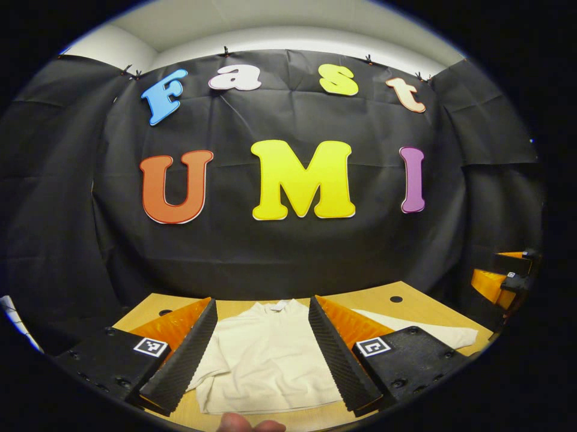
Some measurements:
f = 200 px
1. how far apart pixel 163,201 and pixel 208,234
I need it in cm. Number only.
22.3
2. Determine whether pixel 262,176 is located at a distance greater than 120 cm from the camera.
No.
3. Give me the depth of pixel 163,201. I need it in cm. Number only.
58.7
